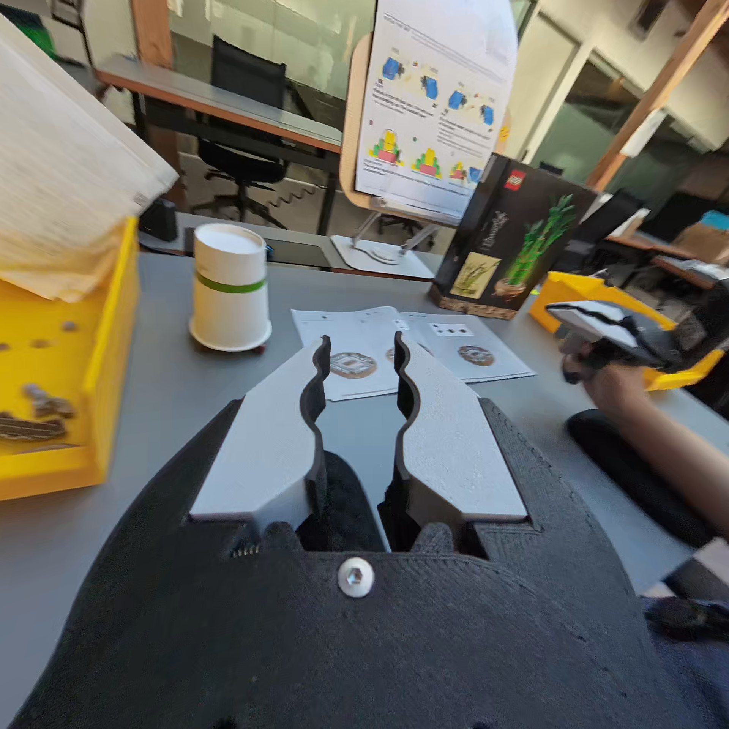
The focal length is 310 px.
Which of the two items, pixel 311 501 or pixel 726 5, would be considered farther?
pixel 726 5

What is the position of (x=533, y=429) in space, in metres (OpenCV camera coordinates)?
(0.231, 0.089, 0.418)

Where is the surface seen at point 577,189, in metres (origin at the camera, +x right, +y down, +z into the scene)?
(0.352, -0.289, 0.505)

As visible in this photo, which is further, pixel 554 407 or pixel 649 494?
pixel 554 407

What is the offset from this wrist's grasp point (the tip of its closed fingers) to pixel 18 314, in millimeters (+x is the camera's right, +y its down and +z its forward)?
(-349, -36, 157)

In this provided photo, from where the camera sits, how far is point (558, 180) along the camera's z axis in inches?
19.27

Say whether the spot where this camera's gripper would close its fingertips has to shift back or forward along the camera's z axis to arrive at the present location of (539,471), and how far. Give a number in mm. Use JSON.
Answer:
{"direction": "back", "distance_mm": 81}

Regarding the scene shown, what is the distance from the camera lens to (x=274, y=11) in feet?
9.54

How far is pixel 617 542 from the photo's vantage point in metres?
0.32

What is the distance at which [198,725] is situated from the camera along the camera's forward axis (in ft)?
0.12

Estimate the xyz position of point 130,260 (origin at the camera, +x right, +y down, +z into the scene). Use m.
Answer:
(-0.231, -0.102, 0.301)

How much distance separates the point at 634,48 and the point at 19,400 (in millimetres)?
7189

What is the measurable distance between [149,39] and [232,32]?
66.07 inches

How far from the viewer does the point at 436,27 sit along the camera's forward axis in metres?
0.48

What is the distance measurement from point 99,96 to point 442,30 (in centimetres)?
152.6

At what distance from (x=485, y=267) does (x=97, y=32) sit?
335.1cm

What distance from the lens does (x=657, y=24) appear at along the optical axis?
4.14 meters

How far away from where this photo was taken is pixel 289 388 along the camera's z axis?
9.9 cm

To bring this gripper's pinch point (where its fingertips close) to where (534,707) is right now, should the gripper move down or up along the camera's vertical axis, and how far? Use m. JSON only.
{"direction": "down", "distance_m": 0.057}

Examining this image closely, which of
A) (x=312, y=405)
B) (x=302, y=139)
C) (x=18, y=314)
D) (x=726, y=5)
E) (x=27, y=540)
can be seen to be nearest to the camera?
(x=312, y=405)

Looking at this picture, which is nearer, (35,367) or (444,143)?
(35,367)

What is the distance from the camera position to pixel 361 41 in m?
0.45

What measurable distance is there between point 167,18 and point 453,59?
238.1cm

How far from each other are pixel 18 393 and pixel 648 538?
628 millimetres

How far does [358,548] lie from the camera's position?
227mm

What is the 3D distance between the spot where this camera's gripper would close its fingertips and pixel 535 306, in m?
0.71

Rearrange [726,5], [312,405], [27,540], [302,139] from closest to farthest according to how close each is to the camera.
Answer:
[312,405], [27,540], [302,139], [726,5]
